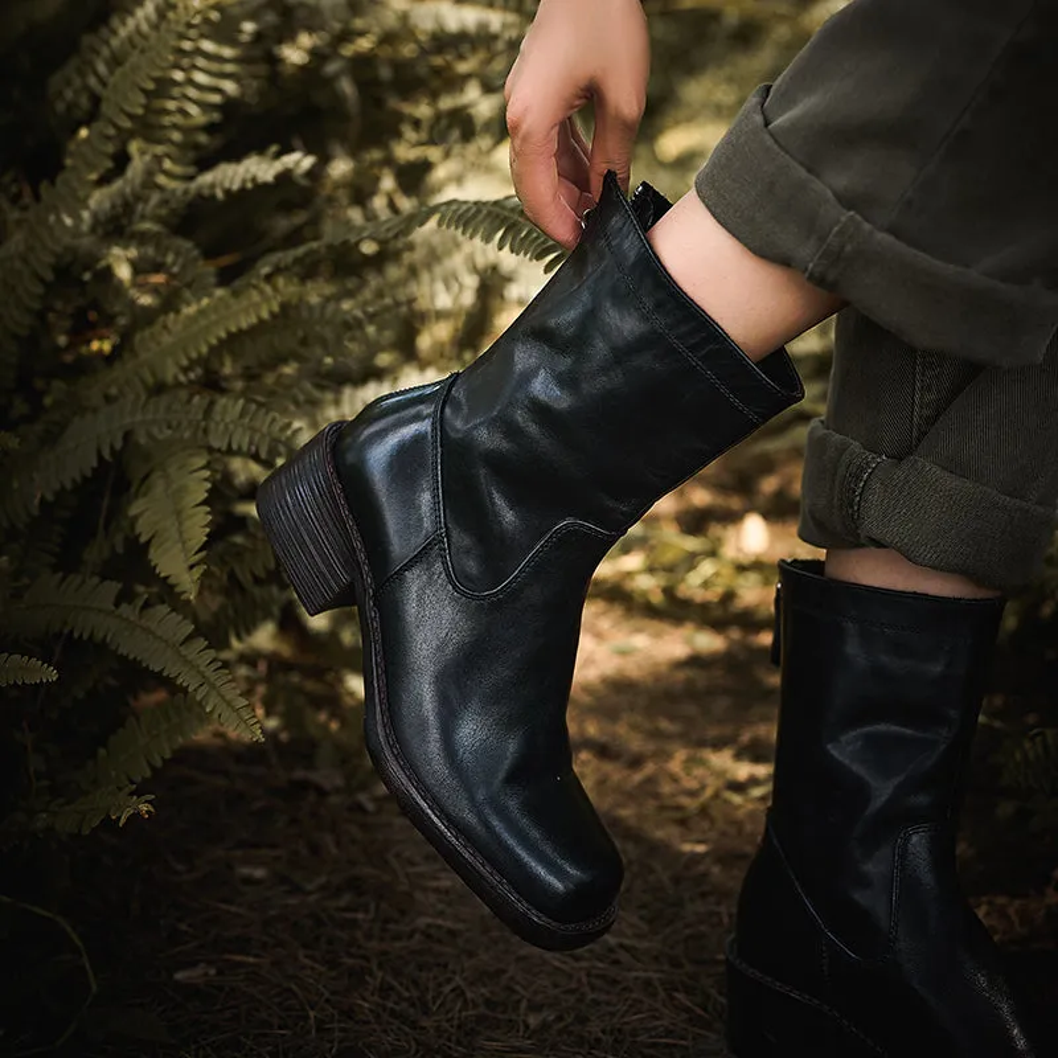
[request] Depth to the fern frond near (447, 216), please. [m] Tell me briefly.
[reply] It's about 0.984 m away.
[request] Tell me the distance from the camera to the black leather ankle boot near (512, 554). [m] Tell me briefly.
[reply] It's 0.831 m away.
[request] What's the range from the camera to the stacked block heel near (311, 527) in m? Tell me briefly.
[reply] Around 0.882 m.
[request] What is the true 3D distance from the boot shaft near (595, 400) to the stacked block heel near (311, 527) in m? Tell me briefly.
[reply] Straight line: 0.165 m.
[request] Give me the depth of the boot shaft near (595, 400). [m] Tell me briefly.
[reply] The boot shaft near (595, 400) sits about 0.807 m away.
[request] Range to the point at (815, 615) in m? Tell me briefly.
[reply] Looks like 0.863 m.
